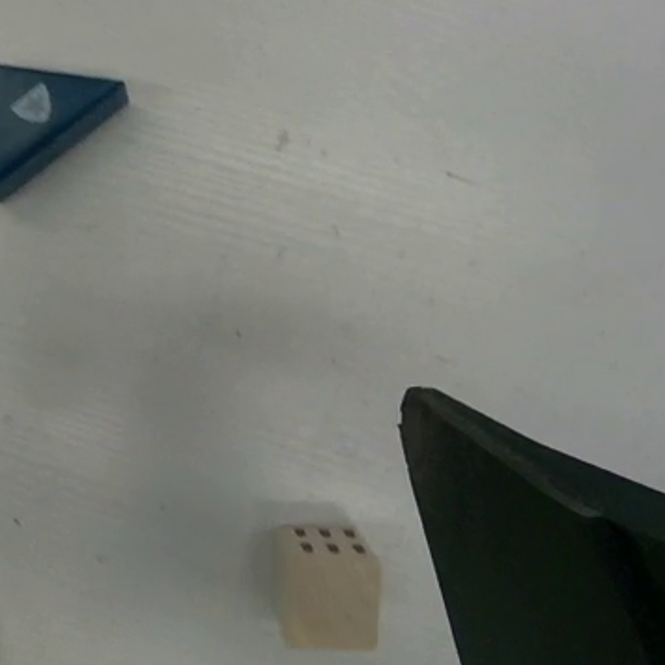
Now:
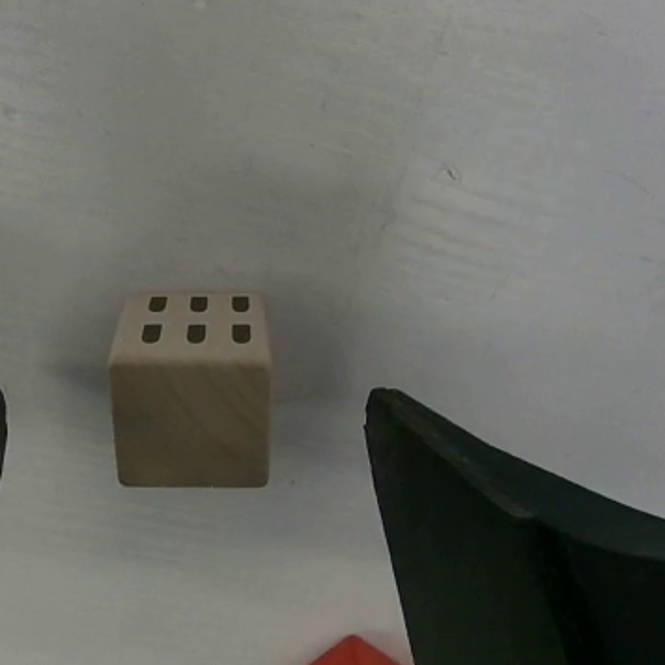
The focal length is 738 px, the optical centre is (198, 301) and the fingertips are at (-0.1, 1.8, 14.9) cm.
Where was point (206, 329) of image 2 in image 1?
[337, 546]
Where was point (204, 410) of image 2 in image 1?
[341, 594]
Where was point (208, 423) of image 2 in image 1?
[343, 603]
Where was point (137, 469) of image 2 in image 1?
[298, 634]
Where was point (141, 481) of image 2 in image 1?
[300, 643]
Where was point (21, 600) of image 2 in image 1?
out of view
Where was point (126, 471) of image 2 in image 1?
[291, 636]
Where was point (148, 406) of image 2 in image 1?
[309, 591]
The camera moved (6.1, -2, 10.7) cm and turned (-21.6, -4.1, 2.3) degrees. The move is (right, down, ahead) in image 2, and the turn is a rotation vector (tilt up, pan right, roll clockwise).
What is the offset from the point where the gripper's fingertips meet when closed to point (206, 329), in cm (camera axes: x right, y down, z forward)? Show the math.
Same point in image 1: (337, 546)
Lens distortion: small
With the camera's turn undone = (337, 546) rotated by (21.6, 4.1, -2.3) degrees = (389, 254)
Parallax in x = 389 - 206 = 183 px
Pixels from centre = 389 - 198 = 191 px
Depth = (focal length × move right - pixels from centre × move ahead) / parallax = (738 × 6.1 - 191 × 10.7) / 183 = (4501.8 - 2043.7) / 183 = 2458.1 / 183 = 13.4 cm
Right of the camera = (x - centre x) × depth / focal length = (206 - 198) × 13.4 / 738 = 0.1 cm
Down from the camera = (y - centre y) × depth / focal length = (329 - 301) × 13.4 / 738 = 0.5 cm
From the fingertips = (right, down, depth) - fingertips = (0.1, 0.5, 13.4) - (-0.1, 1.8, 14.9) = (0.2, -1.3, -1.5) cm
Would closing now pinch that exact spot? no
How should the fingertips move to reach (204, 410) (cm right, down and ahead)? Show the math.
Same point in image 1: (341, 594)
Lens distortion: small
With the camera's turn undone = (341, 594) rotated by (21.6, 4.1, -2.3) degrees = (391, 297)
Parallax in x = 391 - 204 = 187 px
Pixels from centre = 391 - 198 = 193 px
Depth = (focal length × move right - pixels from centre × move ahead) / parallax = (738 × 6.1 - 193 × 10.7) / 187 = (4501.8 - 2065.1) / 187 = 2436.7 / 187 = 13.0 cm
Right of the camera = (x - centre x) × depth / focal length = (204 - 198) × 13.0 / 738 = 0.1 cm
Down from the camera = (y - centre y) × depth / focal length = (410 - 301) × 13.0 / 738 = 1.9 cm
From the fingertips = (right, down, depth) - fingertips = (0.1, 1.9, 13.0) - (-0.1, 1.8, 14.9) = (0.2, 0.1, -1.9) cm
Would closing now pinch that exact spot? maybe
